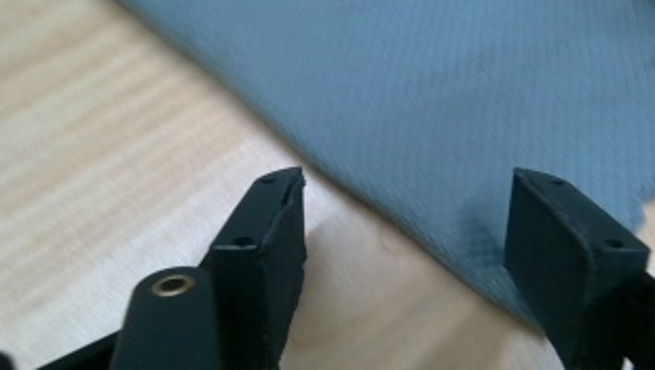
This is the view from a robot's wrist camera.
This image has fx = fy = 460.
### Can you measure the surface at <579, 250> to the surface at <379, 246>?
~0.051m

### Please estimate how far the surface at <55, 206> lies from the surface at <134, 208>.
~0.020m

### How far away does the surface at <55, 206> sit from the point where this was shot?
~0.121m

### depth check: the surface at <579, 250> vs the surface at <210, 113>, which is farther
the surface at <210, 113>

### What is the distance between the camera and the surface at <134, 208>?
~0.119m

### Distance of the surface at <64, 214> relative to the surface at <210, 113>?
~0.044m

